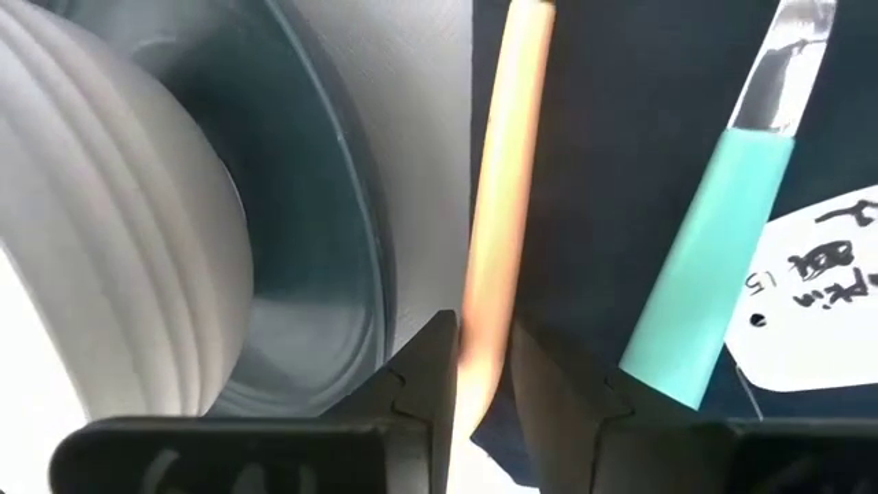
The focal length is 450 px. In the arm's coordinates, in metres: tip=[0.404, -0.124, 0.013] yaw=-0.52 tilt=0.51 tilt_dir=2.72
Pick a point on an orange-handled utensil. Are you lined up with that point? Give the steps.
Orange-handled utensil: pixel (497, 180)
Going straight down, the gripper lands at: (484, 325)
Gap right in the picture ~ 0.002 m
Gap up in the picture ~ 0.037 m
Picture right, in the arm's axes = (cos(yaw), sin(yaw)) = (cos(-0.52), sin(-0.52)) = (0.868, -0.497)
Picture up, in the arm's axes = (-sin(yaw), cos(yaw)) = (0.497, 0.868)
Move = gap right * picture right + gap up * picture up = 0.002 * (0.868, -0.497) + 0.037 * (0.497, 0.868) = (0.020, 0.031) m
Target = tip + move = (0.404, -0.124) + (0.020, 0.031) = (0.424, -0.093) m
Distance to move = sqrt(0.020**2 + 0.031**2) = 0.037 m
Lined up (within 0.02 m)? 0.037 >= 0.02, so no
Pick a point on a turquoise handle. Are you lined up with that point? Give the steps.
Turquoise handle: pixel (707, 276)
Going straight down, the gripper lands at: (484, 325)
Gap right in the picture ~ 0.043 m
Gap up in the picture ~ 0.024 m
Picture right, in the arm's axes = (cos(yaw), sin(yaw)) = (cos(-0.52), sin(-0.52)) = (0.868, -0.497)
Picture up, in the arm's axes = (-sin(yaw), cos(yaw)) = (0.497, 0.868)
Move = gap right * picture right + gap up * picture up = 0.043 * (0.868, -0.497) + 0.024 * (0.497, 0.868) = (0.049, -0.001) m
Target = tip + move = (0.404, -0.124) + (0.049, -0.001) = (0.453, -0.125) m
Distance to move = sqrt(0.049**2 + (-0.001)**2) = 0.049 m
Lined up (within 0.02 m)? 0.049 >= 0.02, so no
